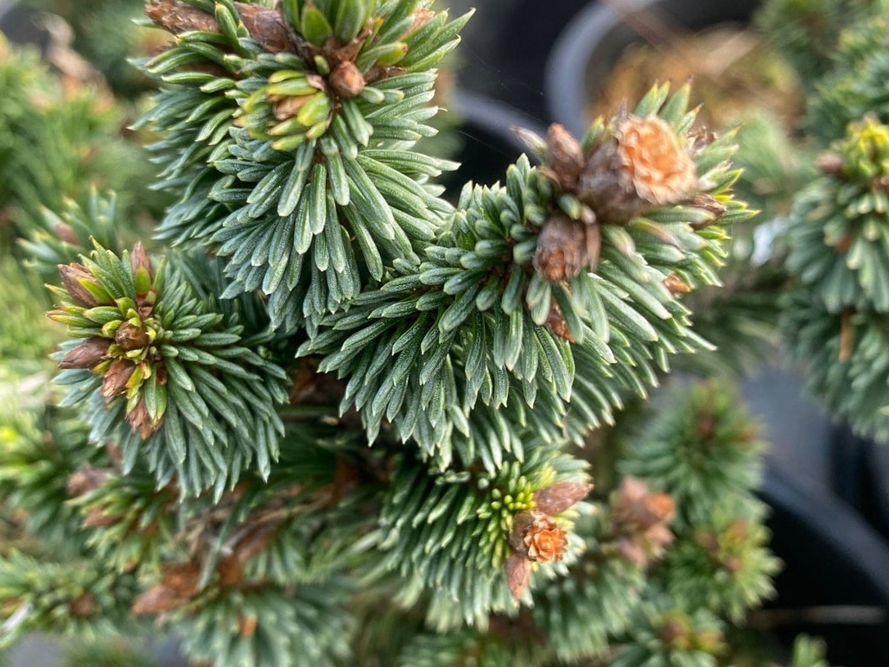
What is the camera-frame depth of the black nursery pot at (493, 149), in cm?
42.2
